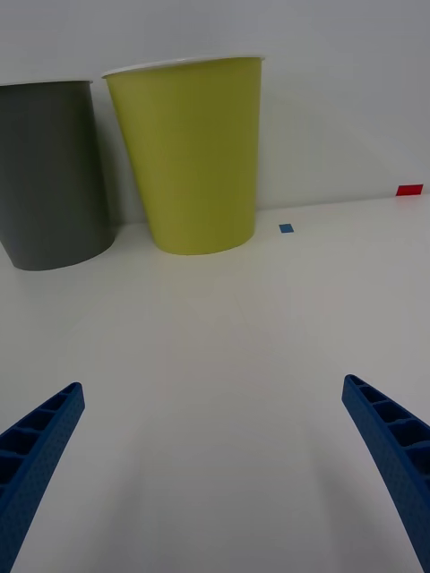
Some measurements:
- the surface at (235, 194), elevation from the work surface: 3 inches
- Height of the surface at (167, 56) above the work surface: 10 inches
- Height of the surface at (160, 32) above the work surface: 11 inches
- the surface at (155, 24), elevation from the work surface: 12 inches
